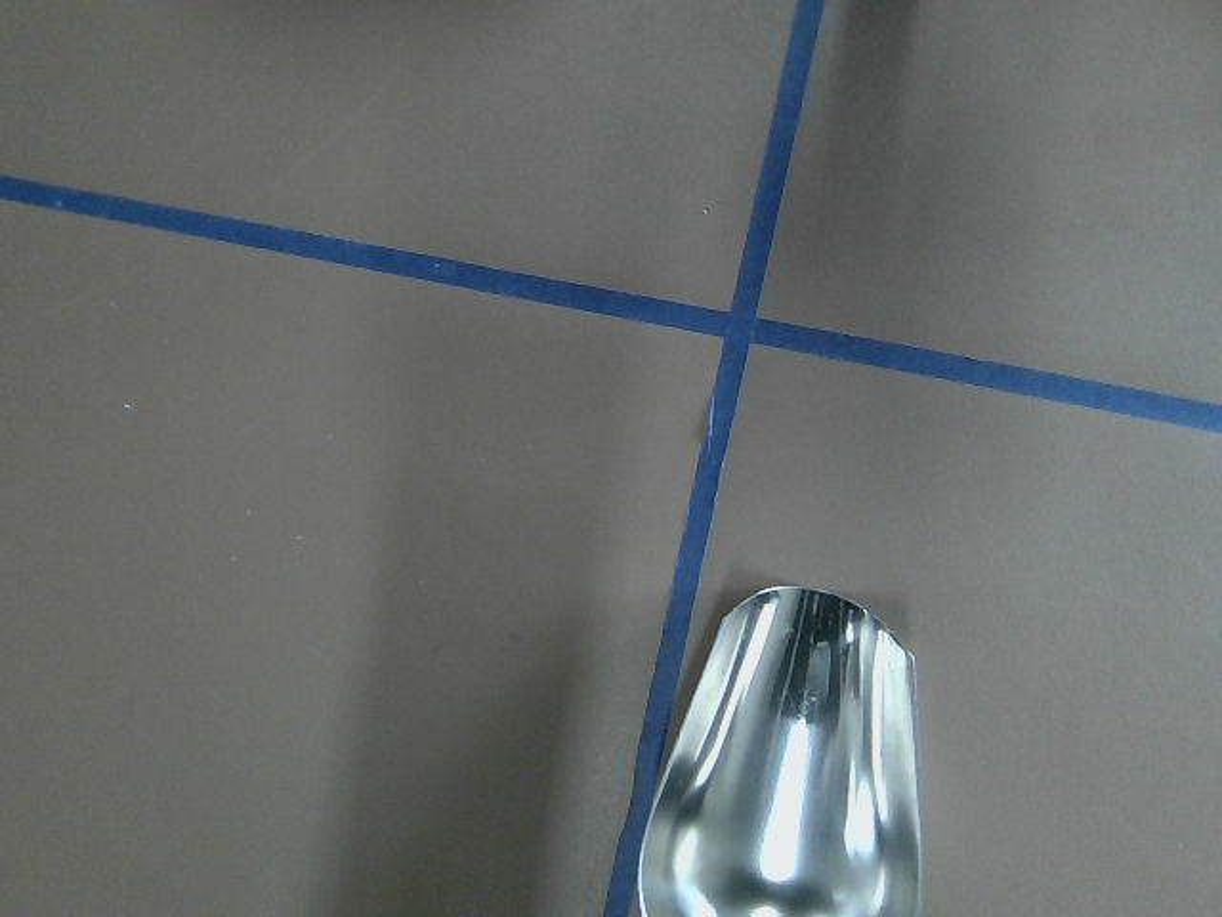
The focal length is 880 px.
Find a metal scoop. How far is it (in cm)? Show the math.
Location: (783, 816)
Endpoints: (673, 751), (913, 751)
Size in pixels = 913 − 673 = 240 px
True size ≈ 8.8 cm
Depth = focal length × true size ÷ size in pixels = 880 × 8.8 ÷ 240 = 32.3 cm
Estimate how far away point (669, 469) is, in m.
0.347
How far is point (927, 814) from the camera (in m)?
0.342
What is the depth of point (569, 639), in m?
0.352
